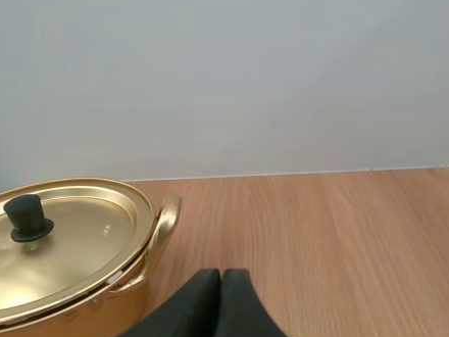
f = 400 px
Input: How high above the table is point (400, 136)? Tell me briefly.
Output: Its height is 4.4 centimeters.
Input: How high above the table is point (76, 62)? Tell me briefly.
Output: It's 15.3 centimeters up.
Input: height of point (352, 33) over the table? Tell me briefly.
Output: It's 16.5 centimeters up.
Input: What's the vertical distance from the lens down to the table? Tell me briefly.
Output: It's 23.2 centimeters up.
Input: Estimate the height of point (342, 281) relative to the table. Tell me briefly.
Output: Its height is 0.0 centimeters.
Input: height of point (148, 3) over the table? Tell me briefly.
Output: Its height is 20.7 centimeters.
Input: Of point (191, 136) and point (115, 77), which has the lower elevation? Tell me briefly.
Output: It's point (191, 136).
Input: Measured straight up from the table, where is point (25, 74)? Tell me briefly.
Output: Its height is 14.2 centimeters.
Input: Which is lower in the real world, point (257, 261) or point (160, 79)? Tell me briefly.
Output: It's point (257, 261).
